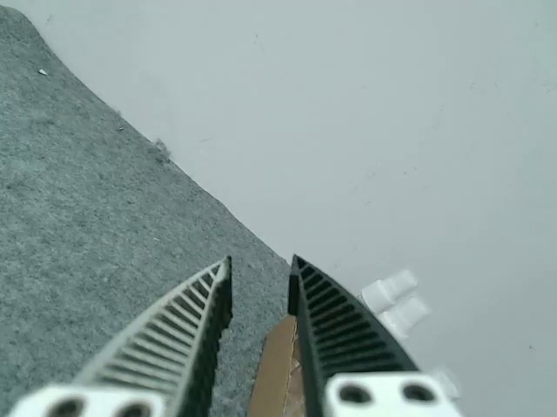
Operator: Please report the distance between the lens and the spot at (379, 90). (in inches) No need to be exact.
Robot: 16 inches or so.
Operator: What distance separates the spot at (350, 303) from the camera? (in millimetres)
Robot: Depth: 104 millimetres.
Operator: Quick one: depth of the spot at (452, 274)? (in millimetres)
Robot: Looks like 482 millimetres.
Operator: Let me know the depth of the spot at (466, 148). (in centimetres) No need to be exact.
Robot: That's 42 centimetres.
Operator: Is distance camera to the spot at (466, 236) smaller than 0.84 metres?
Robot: yes
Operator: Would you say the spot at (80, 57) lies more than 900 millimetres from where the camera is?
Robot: no
